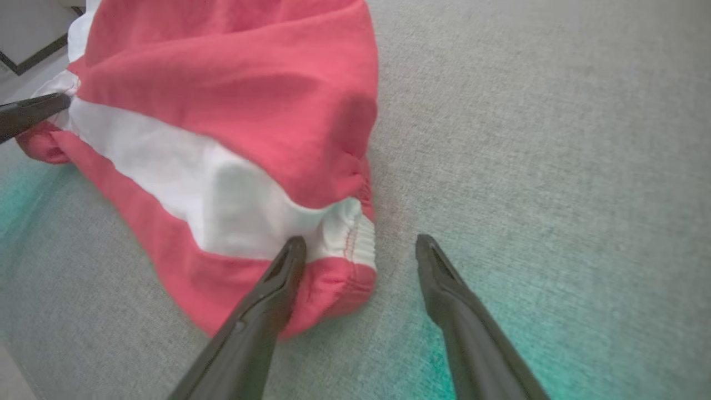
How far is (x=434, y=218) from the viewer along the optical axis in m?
0.116

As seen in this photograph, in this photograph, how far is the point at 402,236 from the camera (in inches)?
4.53

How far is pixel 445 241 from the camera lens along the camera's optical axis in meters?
0.111

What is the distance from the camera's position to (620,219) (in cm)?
10.2

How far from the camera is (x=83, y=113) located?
0.134 meters

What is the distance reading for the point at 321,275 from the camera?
0.321 ft

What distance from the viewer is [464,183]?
0.121 meters

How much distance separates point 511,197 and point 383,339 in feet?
0.256

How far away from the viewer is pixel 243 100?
0.096 meters

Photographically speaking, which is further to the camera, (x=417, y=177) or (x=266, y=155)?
(x=417, y=177)

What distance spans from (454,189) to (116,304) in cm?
17.4

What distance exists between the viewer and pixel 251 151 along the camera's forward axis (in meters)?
0.089

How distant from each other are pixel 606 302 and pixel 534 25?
178mm

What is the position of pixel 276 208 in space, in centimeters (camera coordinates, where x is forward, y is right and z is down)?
(9.5, -2.8, -0.5)

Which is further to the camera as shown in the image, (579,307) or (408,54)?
(408,54)

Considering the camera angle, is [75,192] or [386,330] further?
[75,192]

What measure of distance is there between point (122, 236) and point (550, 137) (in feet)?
0.748

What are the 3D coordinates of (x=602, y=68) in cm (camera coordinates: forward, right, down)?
(14.2, 13.4, -8.4)

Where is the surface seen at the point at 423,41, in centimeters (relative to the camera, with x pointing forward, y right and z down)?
(17.8, 4.4, -11.9)

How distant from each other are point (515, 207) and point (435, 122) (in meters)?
0.059

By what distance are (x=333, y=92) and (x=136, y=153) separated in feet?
0.349

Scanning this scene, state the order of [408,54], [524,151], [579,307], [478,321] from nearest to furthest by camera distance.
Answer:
[478,321]
[579,307]
[524,151]
[408,54]

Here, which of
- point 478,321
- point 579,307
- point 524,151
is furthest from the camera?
point 524,151
